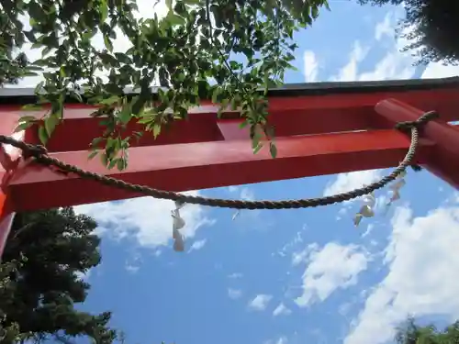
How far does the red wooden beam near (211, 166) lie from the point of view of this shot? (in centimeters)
Depth: 463.2 centimeters.

